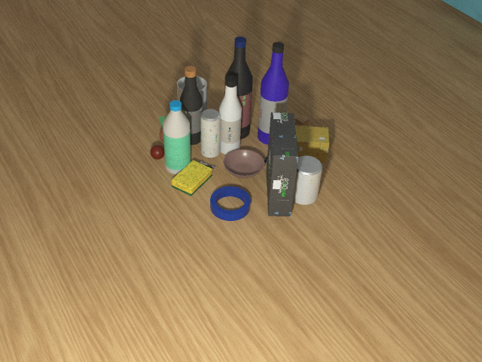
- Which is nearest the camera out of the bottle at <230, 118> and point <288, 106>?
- the bottle at <230, 118>
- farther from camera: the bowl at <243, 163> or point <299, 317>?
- the bowl at <243, 163>
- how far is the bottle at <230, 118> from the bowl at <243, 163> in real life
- 0.4 feet
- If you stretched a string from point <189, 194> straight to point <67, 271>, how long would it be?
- 1.2 feet
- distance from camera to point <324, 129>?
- 5.8 feet
